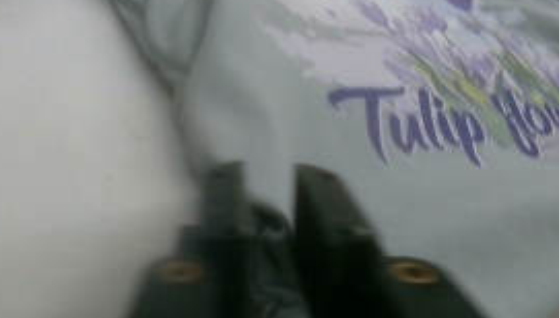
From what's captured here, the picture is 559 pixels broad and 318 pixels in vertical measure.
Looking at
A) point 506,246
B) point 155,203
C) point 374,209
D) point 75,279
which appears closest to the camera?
point 75,279

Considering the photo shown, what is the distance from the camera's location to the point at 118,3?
0.153 metres

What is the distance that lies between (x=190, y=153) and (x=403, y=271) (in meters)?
0.063

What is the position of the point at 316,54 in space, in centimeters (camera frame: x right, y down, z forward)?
(1.4, -4.2, 18.6)

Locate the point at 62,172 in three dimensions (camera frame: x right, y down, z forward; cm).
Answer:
(-5.4, 0.3, 10.5)

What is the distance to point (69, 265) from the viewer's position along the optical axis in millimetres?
92

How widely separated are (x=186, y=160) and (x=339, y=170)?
50 millimetres

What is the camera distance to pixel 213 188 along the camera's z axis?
88mm

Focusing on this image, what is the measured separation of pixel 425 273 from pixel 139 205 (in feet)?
0.228

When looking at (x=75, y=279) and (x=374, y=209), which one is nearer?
(x=75, y=279)

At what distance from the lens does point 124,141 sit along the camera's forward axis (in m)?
0.120

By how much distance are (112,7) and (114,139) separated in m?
0.060

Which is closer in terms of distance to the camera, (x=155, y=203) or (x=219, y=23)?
(x=155, y=203)

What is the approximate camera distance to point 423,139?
18.3 cm

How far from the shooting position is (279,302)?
0.090 m

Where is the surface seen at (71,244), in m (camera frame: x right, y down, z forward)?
(-0.047, 0.019, 0.095)

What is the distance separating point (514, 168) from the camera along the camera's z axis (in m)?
0.200

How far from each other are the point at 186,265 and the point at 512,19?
0.308 metres

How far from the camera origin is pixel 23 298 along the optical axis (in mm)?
84

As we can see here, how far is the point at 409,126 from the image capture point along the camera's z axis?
0.183m

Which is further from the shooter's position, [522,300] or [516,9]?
[516,9]

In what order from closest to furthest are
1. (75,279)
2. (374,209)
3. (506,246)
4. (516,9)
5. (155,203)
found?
(75,279)
(155,203)
(374,209)
(506,246)
(516,9)

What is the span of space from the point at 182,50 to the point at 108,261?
7.0cm
